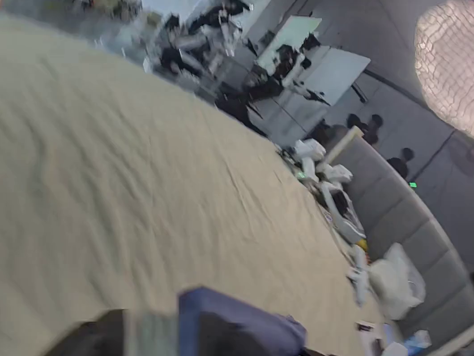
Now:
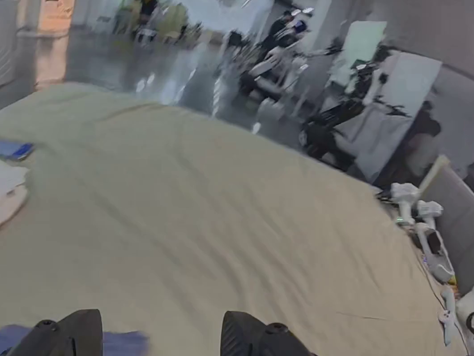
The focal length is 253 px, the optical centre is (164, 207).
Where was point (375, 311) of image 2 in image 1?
[260, 239]
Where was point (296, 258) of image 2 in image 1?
[145, 155]
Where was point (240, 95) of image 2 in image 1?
[160, 66]
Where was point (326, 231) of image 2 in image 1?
[200, 150]
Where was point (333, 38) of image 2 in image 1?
[268, 31]
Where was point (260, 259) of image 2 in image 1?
[90, 142]
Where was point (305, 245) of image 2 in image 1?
[165, 150]
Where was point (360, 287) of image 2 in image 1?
[238, 209]
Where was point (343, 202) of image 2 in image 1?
[234, 141]
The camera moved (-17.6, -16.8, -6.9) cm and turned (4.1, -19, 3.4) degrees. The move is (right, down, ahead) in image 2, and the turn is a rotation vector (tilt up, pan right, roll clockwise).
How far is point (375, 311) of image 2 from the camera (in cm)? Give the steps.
Match in image 1: (260, 239)
Lens distortion: too large to triangulate
Depth by eye ≈ 41.9 cm
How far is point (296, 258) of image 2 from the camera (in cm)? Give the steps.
Match in image 1: (145, 155)
Lens distortion: too large to triangulate
Depth by eye ≈ 49.0 cm
